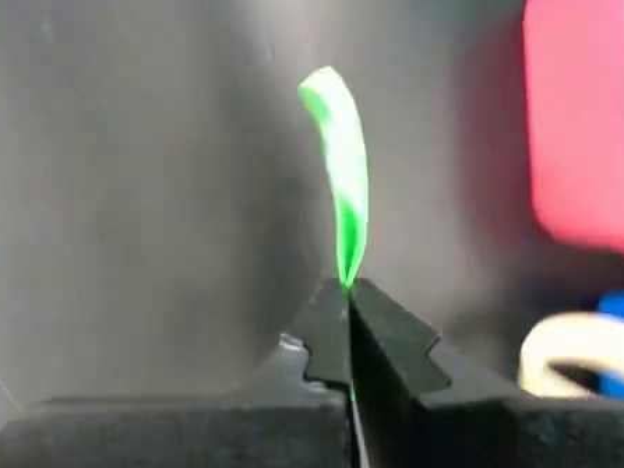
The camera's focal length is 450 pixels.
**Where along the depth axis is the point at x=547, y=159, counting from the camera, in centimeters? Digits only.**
17

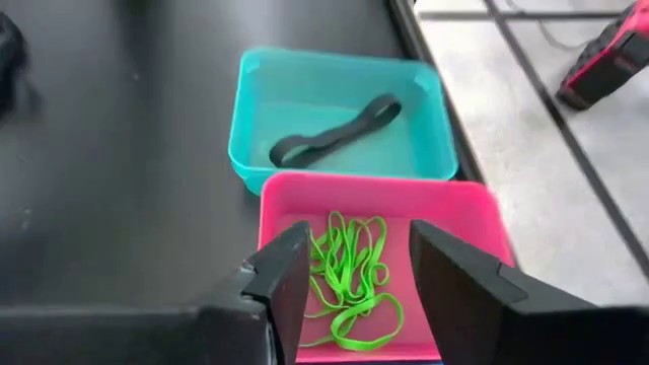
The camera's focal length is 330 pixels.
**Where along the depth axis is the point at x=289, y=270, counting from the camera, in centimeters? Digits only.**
8

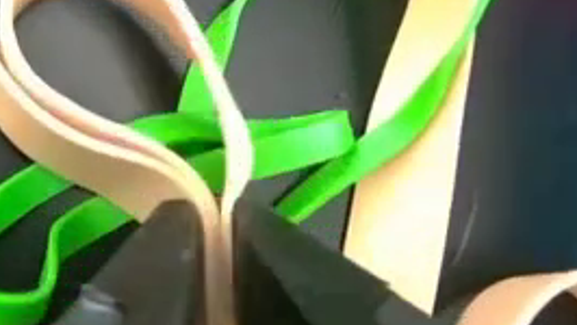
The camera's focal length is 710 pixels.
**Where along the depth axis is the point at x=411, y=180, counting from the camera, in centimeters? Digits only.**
13

